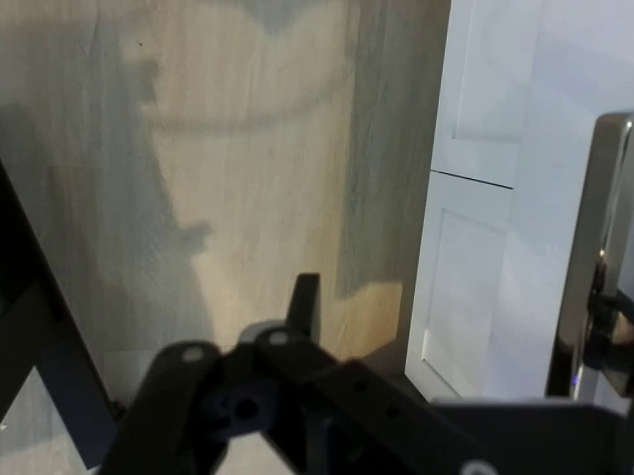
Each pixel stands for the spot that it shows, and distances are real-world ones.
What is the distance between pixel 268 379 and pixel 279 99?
2.505ft

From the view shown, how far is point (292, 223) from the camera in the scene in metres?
0.885

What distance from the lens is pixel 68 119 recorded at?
0.758 m

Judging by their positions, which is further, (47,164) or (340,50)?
(340,50)

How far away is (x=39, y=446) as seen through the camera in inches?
34.10

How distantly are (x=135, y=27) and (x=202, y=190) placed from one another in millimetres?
263

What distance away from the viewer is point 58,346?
0.755 meters

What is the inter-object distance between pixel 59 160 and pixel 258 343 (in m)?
0.766

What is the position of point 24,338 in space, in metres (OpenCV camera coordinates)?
(-0.353, 0.123, 0.616)

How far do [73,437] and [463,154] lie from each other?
0.755m

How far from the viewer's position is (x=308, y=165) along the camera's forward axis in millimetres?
866

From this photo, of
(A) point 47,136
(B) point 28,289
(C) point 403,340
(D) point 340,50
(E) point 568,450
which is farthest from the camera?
(C) point 403,340

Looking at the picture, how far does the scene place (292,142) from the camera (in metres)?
0.849

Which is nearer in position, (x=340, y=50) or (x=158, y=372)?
(x=158, y=372)

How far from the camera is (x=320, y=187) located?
0.882 metres

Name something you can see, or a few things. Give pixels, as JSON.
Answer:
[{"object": "silver bar handle", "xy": [592, 231]}]

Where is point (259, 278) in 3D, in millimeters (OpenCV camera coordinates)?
(-103, 74, 893)

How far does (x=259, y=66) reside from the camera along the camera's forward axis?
2.640 feet
